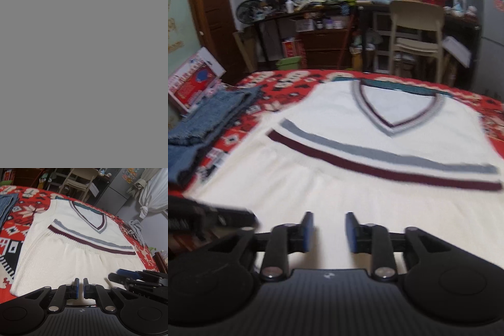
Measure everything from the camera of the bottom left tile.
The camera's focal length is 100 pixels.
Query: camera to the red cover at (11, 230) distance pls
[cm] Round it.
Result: It's about 18 cm away.
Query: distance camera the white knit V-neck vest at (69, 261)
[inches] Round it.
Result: Looks like 8 in.
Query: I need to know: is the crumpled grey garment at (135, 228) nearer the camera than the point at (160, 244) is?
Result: Yes
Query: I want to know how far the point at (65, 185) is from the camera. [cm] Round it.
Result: It's 131 cm away.
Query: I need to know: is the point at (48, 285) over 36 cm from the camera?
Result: No
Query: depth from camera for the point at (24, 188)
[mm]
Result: The depth is 332 mm.
